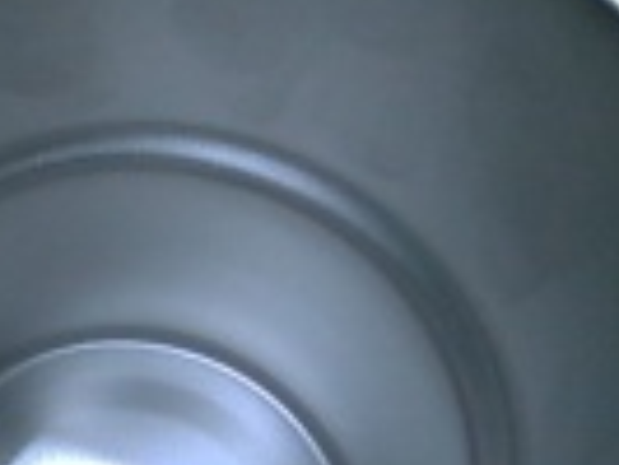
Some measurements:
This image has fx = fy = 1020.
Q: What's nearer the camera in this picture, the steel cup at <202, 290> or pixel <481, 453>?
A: pixel <481, 453>
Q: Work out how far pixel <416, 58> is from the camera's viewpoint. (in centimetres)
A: 9.8 cm
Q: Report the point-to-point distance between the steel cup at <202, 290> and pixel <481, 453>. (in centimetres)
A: 3.9 cm
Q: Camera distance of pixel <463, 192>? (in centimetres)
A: 10.1 cm
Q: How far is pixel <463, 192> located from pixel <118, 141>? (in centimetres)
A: 3.6 cm
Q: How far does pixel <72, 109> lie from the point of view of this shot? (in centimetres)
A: 10.4 cm
